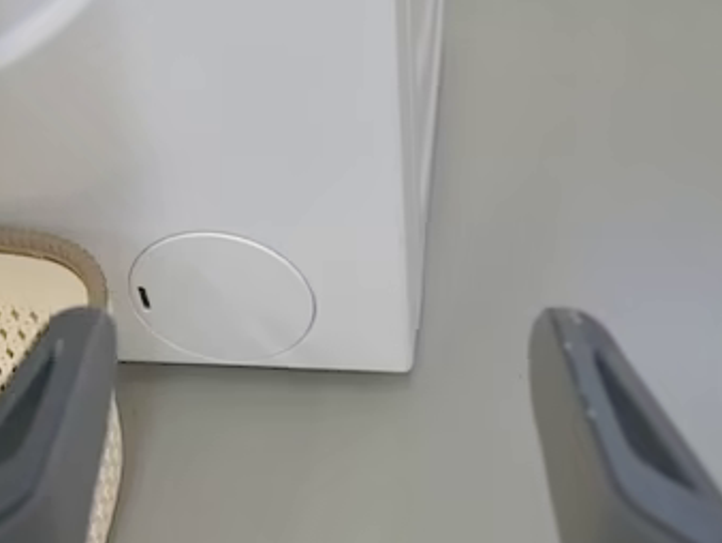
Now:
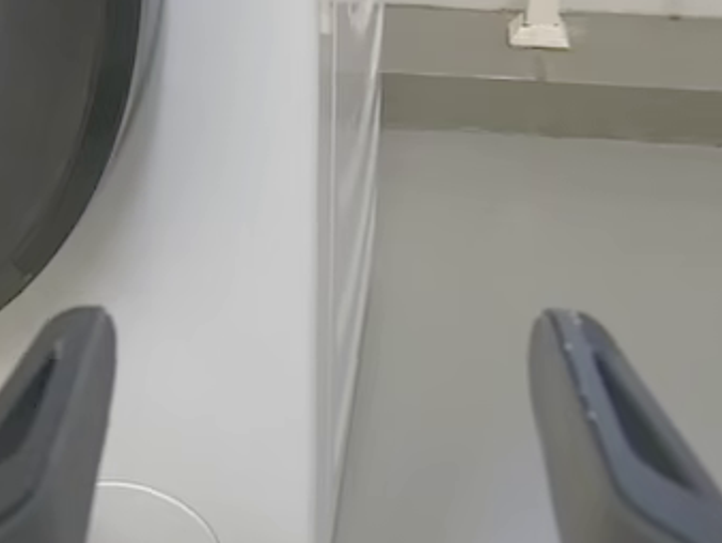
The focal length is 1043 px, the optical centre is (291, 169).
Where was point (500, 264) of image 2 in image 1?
[581, 7]
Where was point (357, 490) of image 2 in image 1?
[447, 236]
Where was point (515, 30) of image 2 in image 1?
out of view
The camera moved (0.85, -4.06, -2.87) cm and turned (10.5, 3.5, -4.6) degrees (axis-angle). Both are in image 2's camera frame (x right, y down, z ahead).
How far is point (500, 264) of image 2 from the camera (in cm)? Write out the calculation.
In image 1: (581, 7)
Lens distortion: small
Without the rotation = (581, 7) rotated by (-10.5, -3.5, 4.6) degrees = (515, 221)
Disparity in y = 221 - 264 = -43 px
Pixels from centre = 221 - 169 = 52 px
Depth = (focal length * move down - pixels from centre * move ahead) / disparity = (1043 * (-4.06) - 52 * (-2.87)) / (-43) = (-4234.58 - (-149.24)) / (-43) = -4085.34 / (-43) = 95.0 cm
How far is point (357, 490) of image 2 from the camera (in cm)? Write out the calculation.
In image 1: (447, 236)
Lens distortion: small
Without the rotation = (447, 236) rotated by (-10.5, -3.5, 4.6) degrees = (372, 441)
Disparity in y = 441 - 490 = -49 px
Pixels from centre = 441 - 169 = 272 px
Depth = (focal length * move down - pixels from centre * move ahead) / disparity = (1043 * (-4.06) - 272 * (-2.87)) / (-49) = (-4234.58 - (-780.64)) / (-49) = -3453.94 / (-49) = 70.5 cm
